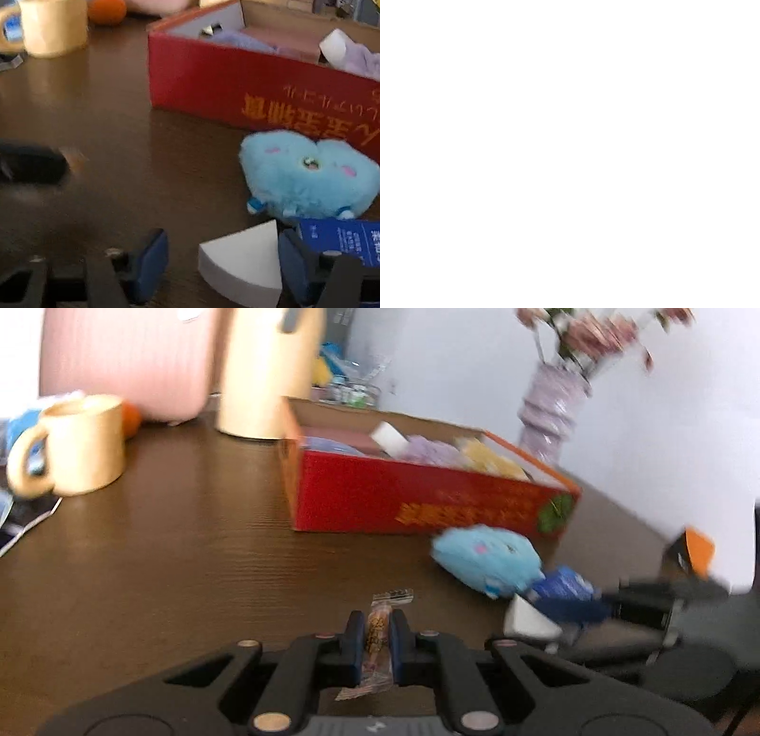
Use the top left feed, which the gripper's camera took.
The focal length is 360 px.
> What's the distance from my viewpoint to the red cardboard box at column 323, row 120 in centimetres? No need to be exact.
25 cm
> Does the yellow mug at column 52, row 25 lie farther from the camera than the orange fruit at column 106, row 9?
nope
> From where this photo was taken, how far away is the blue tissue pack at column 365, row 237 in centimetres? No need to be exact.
16 cm
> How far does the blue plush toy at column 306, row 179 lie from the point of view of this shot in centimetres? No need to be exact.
18 cm
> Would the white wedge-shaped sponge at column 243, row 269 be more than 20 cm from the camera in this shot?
nope
